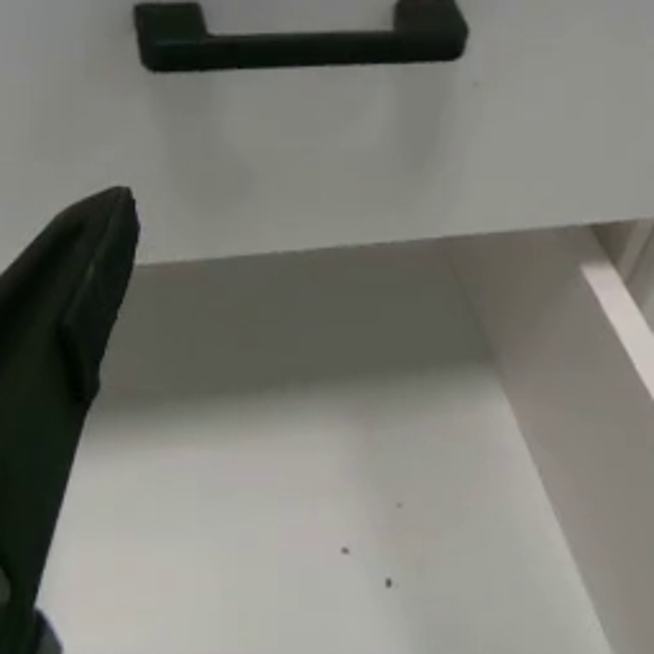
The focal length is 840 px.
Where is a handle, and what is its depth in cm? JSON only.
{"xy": [427, 37], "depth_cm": 27.8}
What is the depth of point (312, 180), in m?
0.324
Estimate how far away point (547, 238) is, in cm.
44.6
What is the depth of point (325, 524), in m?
0.448
